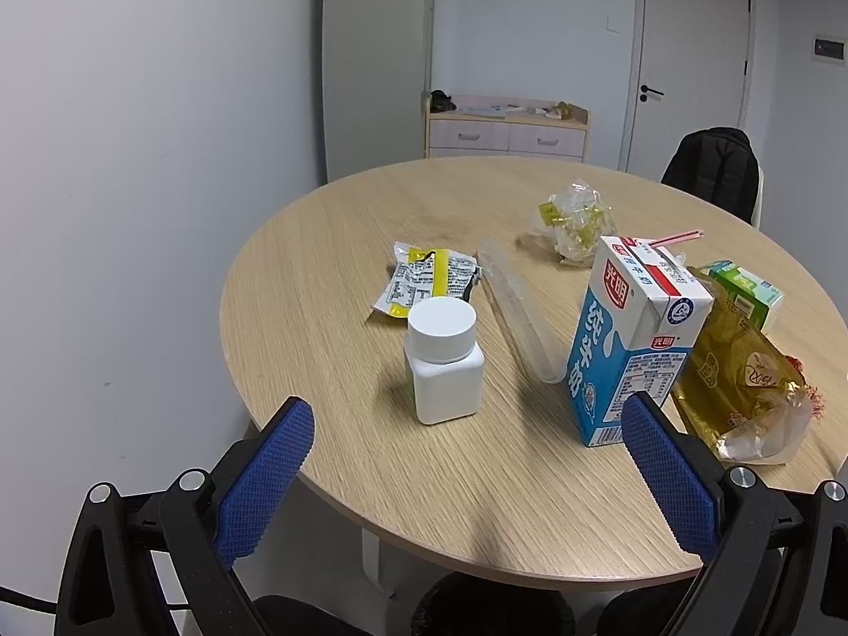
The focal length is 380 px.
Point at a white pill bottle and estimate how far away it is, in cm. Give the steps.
Location: (443, 352)
Edges: (407, 365), (481, 351)
Size in the image = sqrt((481 - 407)^2 + (365 - 351)^2) = 75 px
Actual size: about 4.1 cm
Distance = focal length * actual size / size in the image = 380 * 4.1 / 75 = 20.8 cm
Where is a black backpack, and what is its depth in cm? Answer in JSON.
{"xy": [716, 167], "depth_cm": 94.3}
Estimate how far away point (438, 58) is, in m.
1.898
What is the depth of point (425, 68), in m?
1.237
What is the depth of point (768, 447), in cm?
15.9
